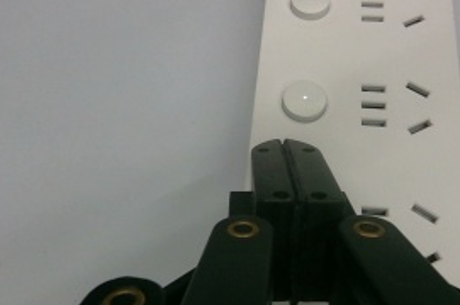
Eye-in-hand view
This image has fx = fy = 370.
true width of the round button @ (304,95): 0.015 metres
